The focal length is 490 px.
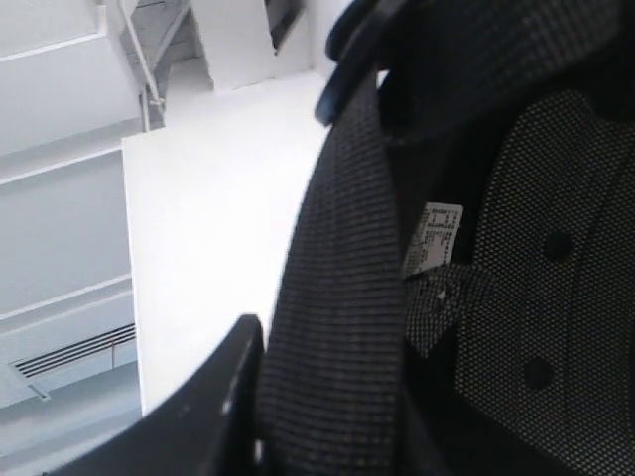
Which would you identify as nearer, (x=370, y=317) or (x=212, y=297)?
(x=370, y=317)

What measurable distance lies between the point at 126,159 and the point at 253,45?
104.5cm

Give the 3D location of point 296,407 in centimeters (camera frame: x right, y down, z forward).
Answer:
(-0.3, 3.2, 8.2)

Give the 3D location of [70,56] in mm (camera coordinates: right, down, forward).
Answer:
(-1051, -693, 2116)

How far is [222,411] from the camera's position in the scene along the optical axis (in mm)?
75

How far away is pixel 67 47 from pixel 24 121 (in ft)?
1.370

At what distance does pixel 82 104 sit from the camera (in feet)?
7.435

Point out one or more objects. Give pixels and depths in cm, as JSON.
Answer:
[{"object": "black helmet", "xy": [466, 228], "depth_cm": 18.2}, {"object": "vent", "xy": [69, 358], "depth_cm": 308.5}]

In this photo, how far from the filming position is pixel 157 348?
4.403ft

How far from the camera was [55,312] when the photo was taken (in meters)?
2.792

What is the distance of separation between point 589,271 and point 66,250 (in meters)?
2.698

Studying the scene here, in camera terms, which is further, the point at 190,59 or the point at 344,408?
the point at 190,59

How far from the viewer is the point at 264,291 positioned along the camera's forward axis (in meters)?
1.368

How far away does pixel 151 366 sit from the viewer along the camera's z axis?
130.1 cm

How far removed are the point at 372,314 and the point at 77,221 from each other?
2.612 metres

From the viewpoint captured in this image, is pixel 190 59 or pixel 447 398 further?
pixel 190 59

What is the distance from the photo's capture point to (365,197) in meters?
0.085

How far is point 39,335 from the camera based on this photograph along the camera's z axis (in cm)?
286.7
